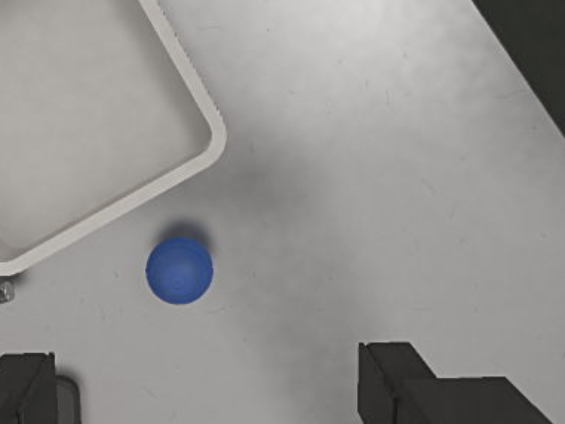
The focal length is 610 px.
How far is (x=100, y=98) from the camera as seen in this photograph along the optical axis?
0.922 ft

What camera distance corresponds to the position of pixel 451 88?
0.303 meters

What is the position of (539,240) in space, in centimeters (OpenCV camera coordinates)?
(13.0, 1.4, 32.7)

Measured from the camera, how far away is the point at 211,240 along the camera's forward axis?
30.7 cm

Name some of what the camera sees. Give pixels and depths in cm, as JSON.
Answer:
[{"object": "tray", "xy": [43, 98], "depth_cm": 27.8}, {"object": "ball", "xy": [180, 270], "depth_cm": 27.5}]

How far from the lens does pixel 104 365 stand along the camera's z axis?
31.6cm

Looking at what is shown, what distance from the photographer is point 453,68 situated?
30.1 centimetres

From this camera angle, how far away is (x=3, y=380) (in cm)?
14.6

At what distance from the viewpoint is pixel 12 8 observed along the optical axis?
0.266 metres

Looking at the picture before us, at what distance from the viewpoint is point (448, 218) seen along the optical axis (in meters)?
0.319

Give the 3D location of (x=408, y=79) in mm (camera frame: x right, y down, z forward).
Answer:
(61, -65, 300)
